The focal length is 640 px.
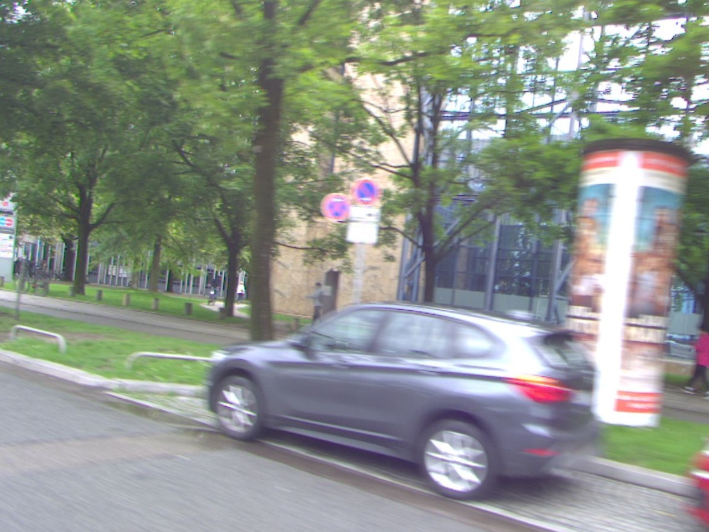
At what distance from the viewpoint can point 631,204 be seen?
812 centimetres

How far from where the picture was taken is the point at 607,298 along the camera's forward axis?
817cm

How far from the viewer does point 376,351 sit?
19.1ft

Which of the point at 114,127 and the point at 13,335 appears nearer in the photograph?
the point at 13,335

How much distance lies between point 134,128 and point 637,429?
20613 millimetres

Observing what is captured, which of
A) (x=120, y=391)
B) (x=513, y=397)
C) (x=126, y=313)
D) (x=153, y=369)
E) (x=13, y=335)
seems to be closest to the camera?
(x=513, y=397)

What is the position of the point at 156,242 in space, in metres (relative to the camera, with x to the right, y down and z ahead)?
(-10.63, -1.11, 37.53)

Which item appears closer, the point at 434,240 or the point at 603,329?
the point at 603,329

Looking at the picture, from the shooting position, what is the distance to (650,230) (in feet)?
26.4

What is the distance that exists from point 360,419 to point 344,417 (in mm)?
216

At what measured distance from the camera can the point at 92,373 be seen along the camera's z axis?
965cm

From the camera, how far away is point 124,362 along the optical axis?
1012cm

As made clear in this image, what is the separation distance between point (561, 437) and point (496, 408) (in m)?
0.59

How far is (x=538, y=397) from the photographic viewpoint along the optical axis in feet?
16.3

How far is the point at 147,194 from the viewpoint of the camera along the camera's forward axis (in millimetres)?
24264

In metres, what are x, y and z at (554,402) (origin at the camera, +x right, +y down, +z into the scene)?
(1.62, 1.06, 4.94)

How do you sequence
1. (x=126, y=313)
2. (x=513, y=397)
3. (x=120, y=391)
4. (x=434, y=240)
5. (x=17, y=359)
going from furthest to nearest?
1. (x=434, y=240)
2. (x=126, y=313)
3. (x=17, y=359)
4. (x=120, y=391)
5. (x=513, y=397)

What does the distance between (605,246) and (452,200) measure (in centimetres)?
1646

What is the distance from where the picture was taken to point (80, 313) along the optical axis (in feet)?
67.1

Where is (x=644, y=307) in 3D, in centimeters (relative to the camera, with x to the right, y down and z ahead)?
(387, 51, 803)

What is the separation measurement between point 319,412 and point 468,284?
2632 centimetres

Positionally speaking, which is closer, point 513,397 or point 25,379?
point 513,397

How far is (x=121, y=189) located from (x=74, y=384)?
528 inches
